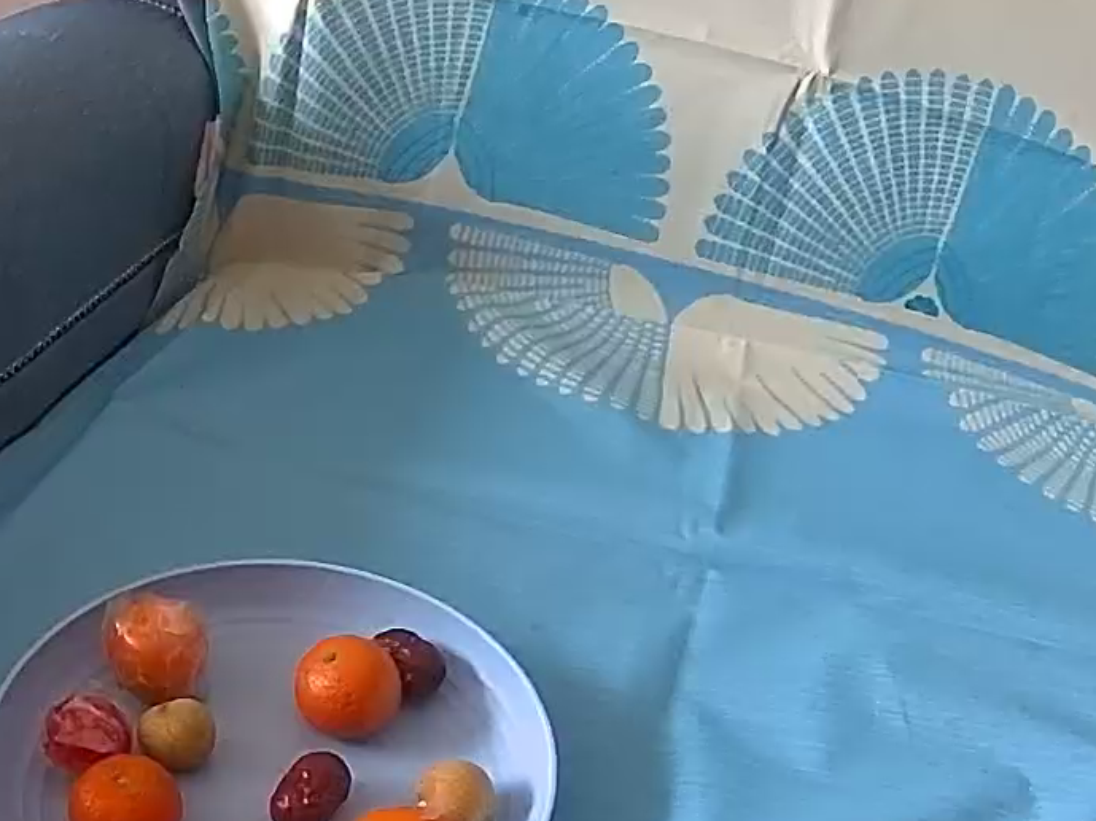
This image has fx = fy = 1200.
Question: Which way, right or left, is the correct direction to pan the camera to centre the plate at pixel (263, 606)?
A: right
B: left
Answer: B

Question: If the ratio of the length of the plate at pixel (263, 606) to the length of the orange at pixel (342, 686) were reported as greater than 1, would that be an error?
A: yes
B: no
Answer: B

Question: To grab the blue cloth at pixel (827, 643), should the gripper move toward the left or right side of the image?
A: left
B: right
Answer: B

